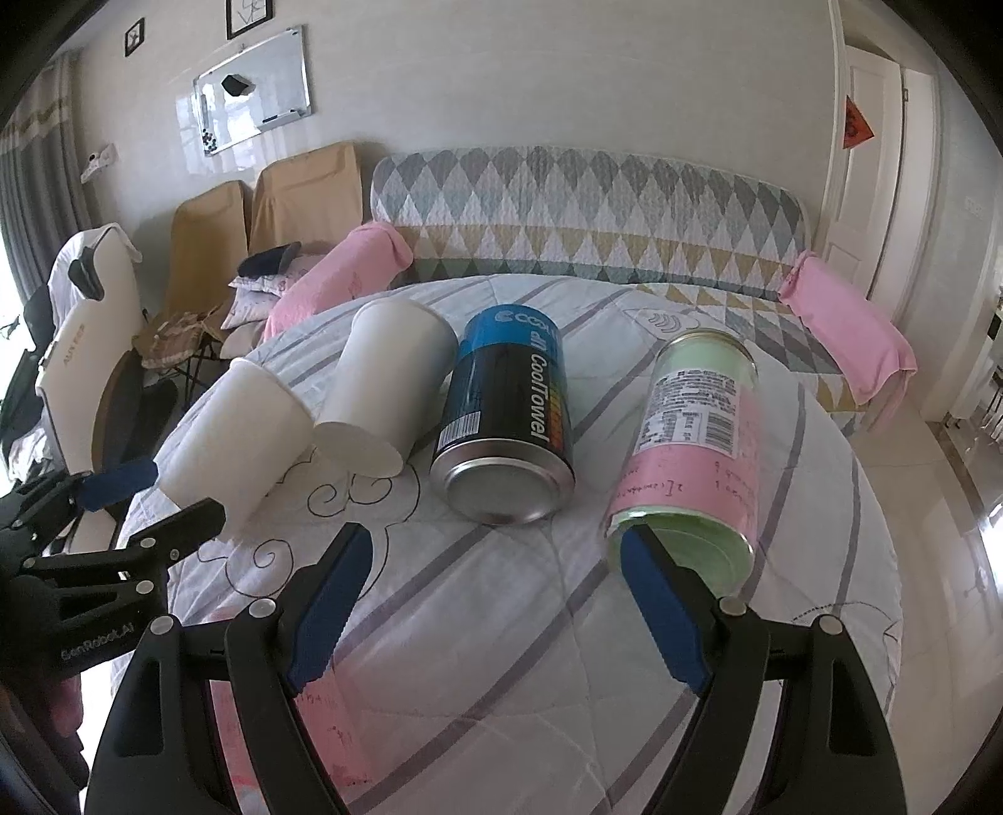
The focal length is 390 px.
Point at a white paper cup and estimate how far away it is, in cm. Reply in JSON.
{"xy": [399, 355], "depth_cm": 19.8}
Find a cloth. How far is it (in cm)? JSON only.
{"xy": [363, 264], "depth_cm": 92.4}
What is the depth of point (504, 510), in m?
0.17
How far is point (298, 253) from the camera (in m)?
1.15
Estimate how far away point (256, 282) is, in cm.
103.1
